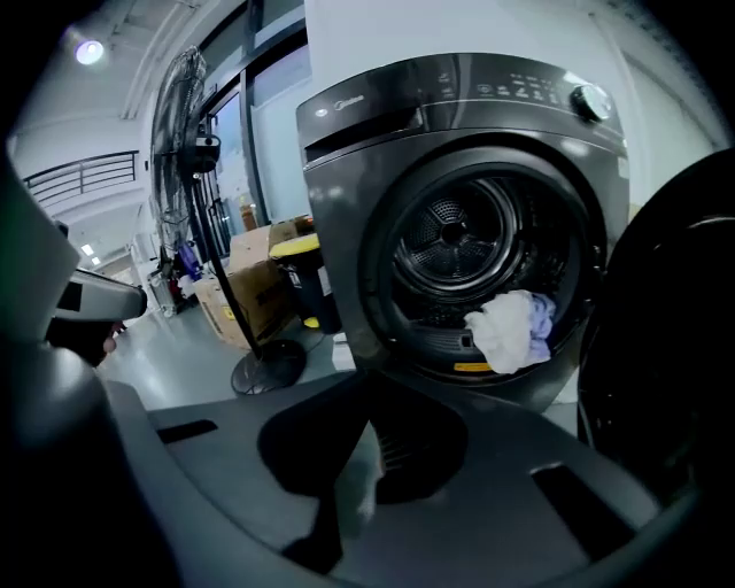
[request] Depth check: which is nearer the camera, the point at <234, 379> or the dark front-loading washing machine at <459, 137>?
A. the dark front-loading washing machine at <459, 137>
B. the point at <234, 379>
[reply] A
[request] Measure the straight-line distance from the point at <445, 277> to the dark front-loading washing machine at <459, 137>.
A. 1282 millimeters
B. 2595 millimeters
C. 633 millimeters
[reply] C
[request] Depth reading at the point at <311, 198>?
A. 269 millimeters
B. 588 millimeters
[reply] A
[request] camera to the point at <435, 218> distance pls
A. 653 millimeters
B. 1327 millimeters
[reply] A
